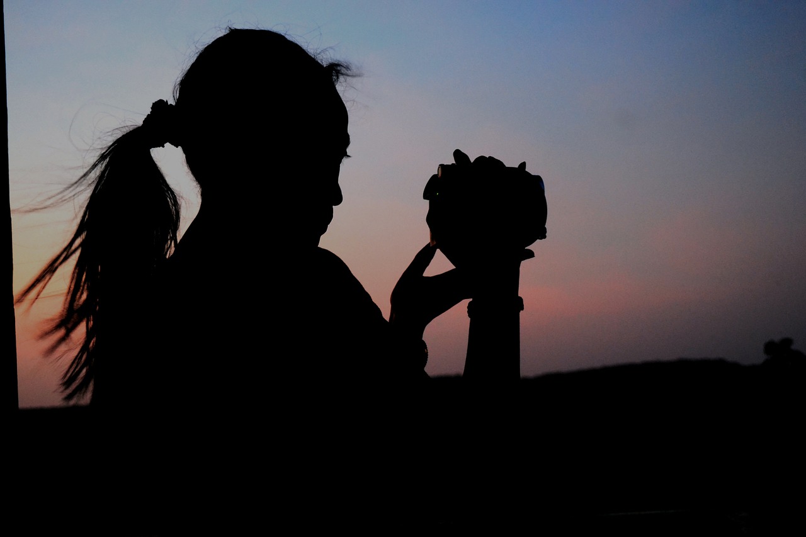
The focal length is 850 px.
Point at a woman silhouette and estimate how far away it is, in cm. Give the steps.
Location: (233, 248)
Edges: (191, 403), (284, 39)
Apparent size = sqrt((284 - 191)^2 + (403 - 39)^2) = 376 px
True size: about 37.3 cm
Distance = focal length * true size / apparent size = 850 * 37.3 / 376 = 84.3 cm
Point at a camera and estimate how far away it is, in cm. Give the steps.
Location: (483, 209)
Edges: (429, 208), (546, 209)
Apparent size = sqrt((546 - 429)^2 + (209 - 208)^2) = 117 px
True size: about 11.1 cm
Distance = focal length * true size / apparent size = 850 * 11.1 / 117 = 80.6 cm
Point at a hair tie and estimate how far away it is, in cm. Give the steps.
Location: (160, 125)
Edges: (160, 146), (161, 99)
Apparent size = sqrt((161 - 160)^2 + (146 - 99)^2) = 47 px
True size: about 5.2 cm
Distance = focal length * true size / apparent size = 850 * 5.2 / 47 = 94.0 cm
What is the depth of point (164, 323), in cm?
79.8
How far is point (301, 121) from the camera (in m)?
0.86
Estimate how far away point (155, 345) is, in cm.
79.3
